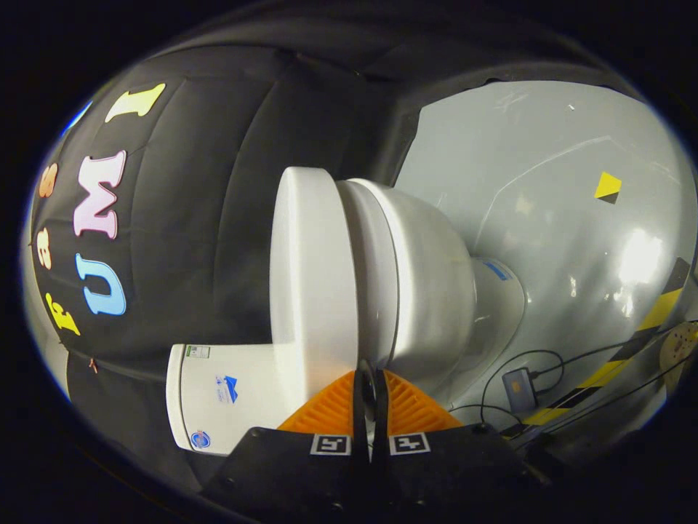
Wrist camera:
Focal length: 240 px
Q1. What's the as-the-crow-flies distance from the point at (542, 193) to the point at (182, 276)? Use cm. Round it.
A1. Approximately 108 centimetres

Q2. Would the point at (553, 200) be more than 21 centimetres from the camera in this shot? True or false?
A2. True

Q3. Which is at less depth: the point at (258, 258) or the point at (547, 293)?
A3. The point at (547, 293)

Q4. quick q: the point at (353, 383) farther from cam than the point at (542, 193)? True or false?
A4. False

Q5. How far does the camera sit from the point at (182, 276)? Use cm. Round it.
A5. Approximately 74 centimetres

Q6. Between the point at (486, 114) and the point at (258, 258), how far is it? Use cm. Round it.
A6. Approximately 91 centimetres

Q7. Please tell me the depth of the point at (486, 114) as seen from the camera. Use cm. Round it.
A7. Approximately 43 centimetres

